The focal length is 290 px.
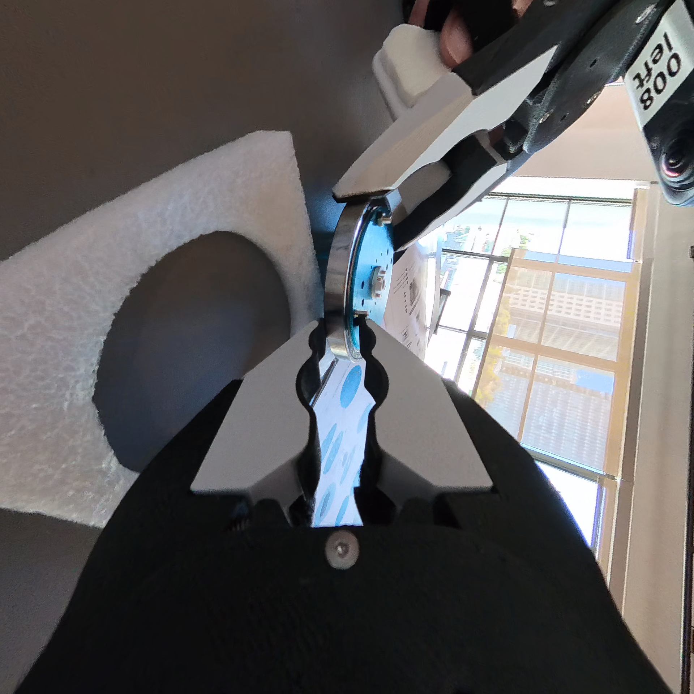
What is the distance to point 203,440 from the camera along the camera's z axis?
0.075 meters

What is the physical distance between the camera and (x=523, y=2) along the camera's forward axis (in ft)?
0.414

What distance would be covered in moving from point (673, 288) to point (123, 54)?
460.9cm

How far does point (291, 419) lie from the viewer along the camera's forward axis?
8.0 centimetres

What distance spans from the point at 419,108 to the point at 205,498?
15.3 centimetres

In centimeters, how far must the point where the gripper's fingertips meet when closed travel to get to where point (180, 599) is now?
12.3

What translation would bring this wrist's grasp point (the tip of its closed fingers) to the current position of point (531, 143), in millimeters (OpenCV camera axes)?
(109, -105, 15)

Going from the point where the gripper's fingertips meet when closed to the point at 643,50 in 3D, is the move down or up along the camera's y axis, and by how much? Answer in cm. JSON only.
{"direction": "up", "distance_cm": 13.0}

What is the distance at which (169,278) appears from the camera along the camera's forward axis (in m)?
0.088

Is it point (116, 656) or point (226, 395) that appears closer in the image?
point (116, 656)

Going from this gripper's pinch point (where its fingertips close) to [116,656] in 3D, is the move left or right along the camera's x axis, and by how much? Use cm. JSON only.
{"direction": "left", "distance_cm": 3.0}

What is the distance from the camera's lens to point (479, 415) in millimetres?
82

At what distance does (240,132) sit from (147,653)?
0.418 feet

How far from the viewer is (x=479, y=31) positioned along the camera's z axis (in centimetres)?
12.6

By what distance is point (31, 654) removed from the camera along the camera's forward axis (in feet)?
0.264

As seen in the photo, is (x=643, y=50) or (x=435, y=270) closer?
(x=643, y=50)

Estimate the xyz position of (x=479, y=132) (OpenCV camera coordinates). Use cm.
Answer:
(8.1, -13.1, 17.7)

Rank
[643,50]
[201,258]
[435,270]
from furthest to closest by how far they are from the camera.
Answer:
[435,270], [643,50], [201,258]

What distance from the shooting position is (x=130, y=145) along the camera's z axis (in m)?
0.071

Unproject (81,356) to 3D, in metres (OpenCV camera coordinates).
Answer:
(-0.057, 0.002, 0.062)

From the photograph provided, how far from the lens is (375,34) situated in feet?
0.502

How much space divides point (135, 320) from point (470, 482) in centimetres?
9.7

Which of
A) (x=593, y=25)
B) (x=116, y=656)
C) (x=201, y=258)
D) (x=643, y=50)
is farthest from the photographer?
(x=643, y=50)

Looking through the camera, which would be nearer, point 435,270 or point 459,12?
point 459,12

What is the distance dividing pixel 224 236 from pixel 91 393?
62mm

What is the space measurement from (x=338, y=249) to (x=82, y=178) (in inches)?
3.03

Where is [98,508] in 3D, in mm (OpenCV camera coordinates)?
(-63, 41, 73)
